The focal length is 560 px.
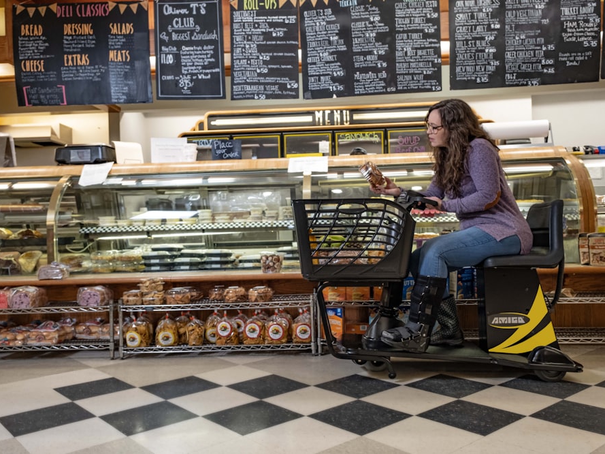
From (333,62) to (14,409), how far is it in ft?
10.2

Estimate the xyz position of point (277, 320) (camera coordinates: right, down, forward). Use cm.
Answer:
(-15, 57, 338)

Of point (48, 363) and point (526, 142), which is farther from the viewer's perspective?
point (526, 142)

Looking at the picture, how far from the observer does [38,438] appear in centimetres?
212

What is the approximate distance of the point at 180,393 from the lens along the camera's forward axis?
2627 millimetres

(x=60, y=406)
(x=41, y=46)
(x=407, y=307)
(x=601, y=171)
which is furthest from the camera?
(x=41, y=46)

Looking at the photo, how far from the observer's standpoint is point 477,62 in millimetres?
4141

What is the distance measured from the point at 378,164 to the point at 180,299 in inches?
59.2

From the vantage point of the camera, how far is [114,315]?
142 inches

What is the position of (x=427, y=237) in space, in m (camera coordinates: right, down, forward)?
(0.80, 0.07, 3.59)

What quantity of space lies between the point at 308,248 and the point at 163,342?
50.1 inches

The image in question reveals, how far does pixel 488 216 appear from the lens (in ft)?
8.83

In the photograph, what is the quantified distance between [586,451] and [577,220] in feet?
5.99

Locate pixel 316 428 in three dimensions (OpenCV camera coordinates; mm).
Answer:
(55, 775, 2144)

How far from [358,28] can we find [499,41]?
41.4 inches

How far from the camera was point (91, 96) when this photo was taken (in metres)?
4.33

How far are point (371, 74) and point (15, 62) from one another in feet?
9.16

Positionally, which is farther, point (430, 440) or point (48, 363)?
point (48, 363)

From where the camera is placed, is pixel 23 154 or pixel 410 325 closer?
pixel 410 325

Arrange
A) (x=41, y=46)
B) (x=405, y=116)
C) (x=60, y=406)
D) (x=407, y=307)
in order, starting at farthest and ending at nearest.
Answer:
(x=405, y=116) > (x=41, y=46) > (x=407, y=307) > (x=60, y=406)

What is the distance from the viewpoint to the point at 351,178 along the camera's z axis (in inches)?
143

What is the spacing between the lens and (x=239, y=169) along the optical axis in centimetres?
364

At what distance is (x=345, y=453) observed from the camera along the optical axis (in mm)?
1910
